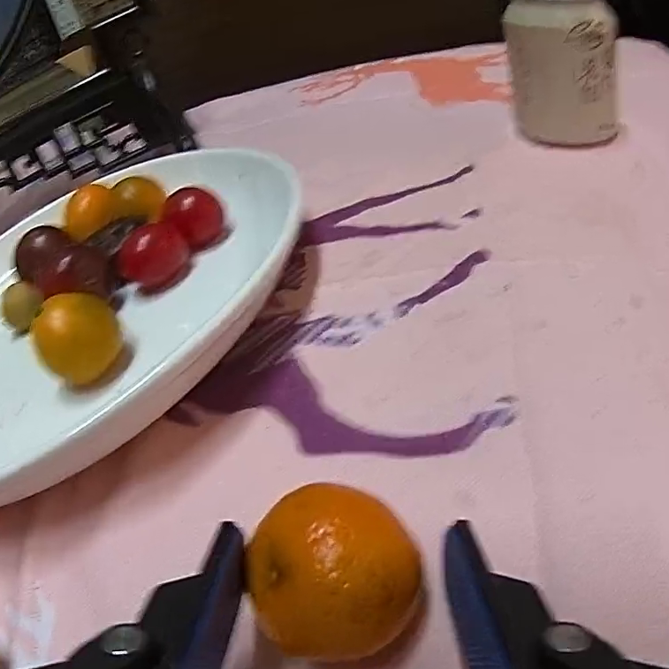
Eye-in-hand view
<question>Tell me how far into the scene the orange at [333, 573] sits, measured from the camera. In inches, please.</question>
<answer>4 inches</answer>
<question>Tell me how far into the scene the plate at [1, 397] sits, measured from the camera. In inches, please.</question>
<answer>9 inches</answer>
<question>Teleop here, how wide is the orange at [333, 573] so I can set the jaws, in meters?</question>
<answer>0.04 meters</answer>
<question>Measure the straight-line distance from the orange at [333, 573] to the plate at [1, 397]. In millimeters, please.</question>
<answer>199 millimeters</answer>
